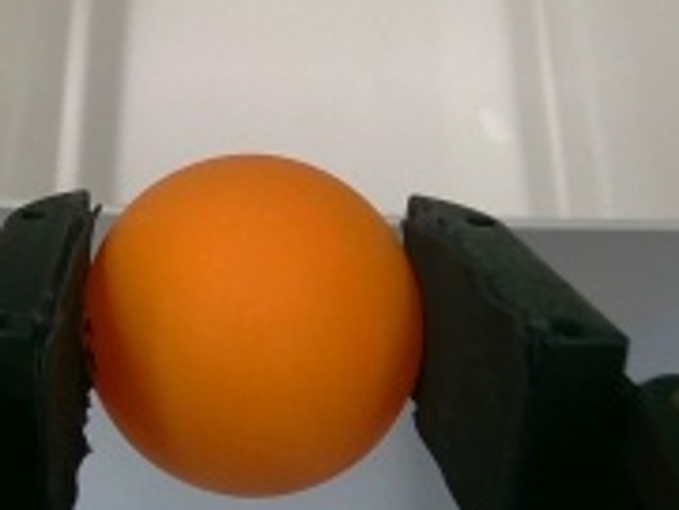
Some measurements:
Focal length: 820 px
### Find which of the spot at (341, 368) and the spot at (92, 62) lies farther from the camera. Answer in a sentence.
It would be the spot at (92, 62).

### Which object lies further away from the lens, the spot at (5, 364) or the spot at (111, 111)? Answer in a sentence.
That's the spot at (111, 111).

### what is distance of the spot at (443, 383) to the camera
No need to be exact. Answer in a sentence.
The depth is 9 cm.

### Say how far the spot at (24, 387) is from the spot at (341, 368). No need to be exact. Tell me briefly.
Looks like 3 cm.

### Estimate how far from the lens the spot at (24, 387) is. No need to be exact. Tell me briefly.
Roughly 7 cm.

### Estimate the distance that separates the spot at (5, 364) and the spot at (92, 62). No need to be exact. Answer in a sentence.
I'd say 27 cm.

